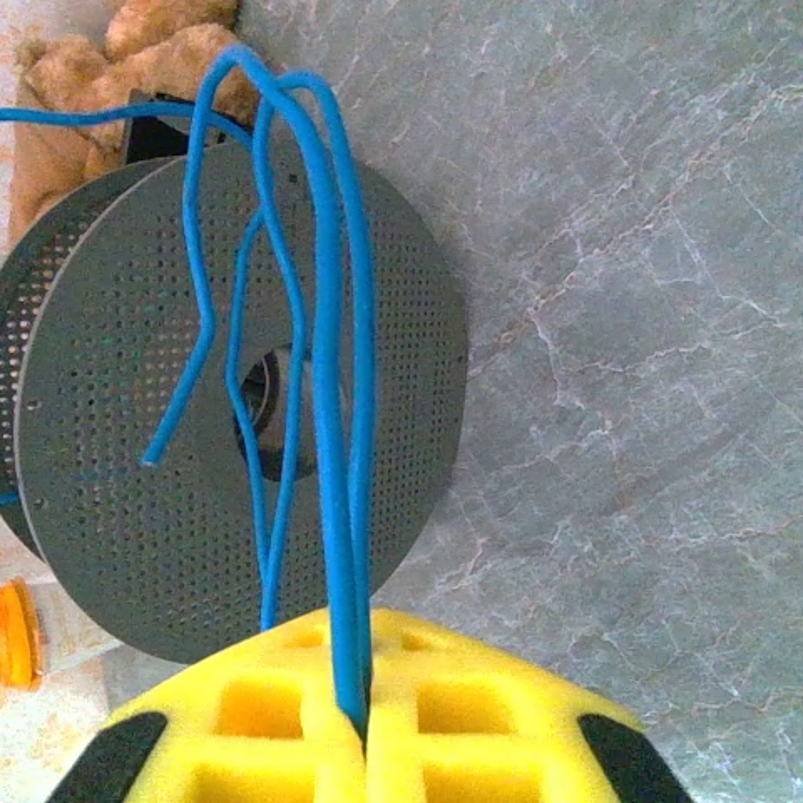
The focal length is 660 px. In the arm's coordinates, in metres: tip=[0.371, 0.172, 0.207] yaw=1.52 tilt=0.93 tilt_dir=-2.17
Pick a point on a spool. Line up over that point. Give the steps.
Spool: at (116, 502)
Where the gripper would land: (799, 493)
Offset right in the image ≈ -0.148 m
Offset up in the image ≈ -0.003 m
Image right, in the arm's axes = (cos(yaw), sin(yaw)) = (cos(1.52), sin(1.52)) = (0.051, 0.999)
Image up, in the arm's axes = (-sin(yaw), cos(yaw)) = (-0.999, 0.051)
Move = offset right × image right + offset up × image up = -0.148 × (0.051, 0.999) + (-0.003) × (-0.999, 0.051) = (-0.005, -0.148) m
Goal = tip + move = (0.371, 0.172) + (-0.005, -0.148) = (0.366, 0.024) m
Length of the move = √((-0.005)² + (-0.148)²) = 0.148 m
Already lined up (within 0.02 m)? 0.148 ≥ 0.02, so no
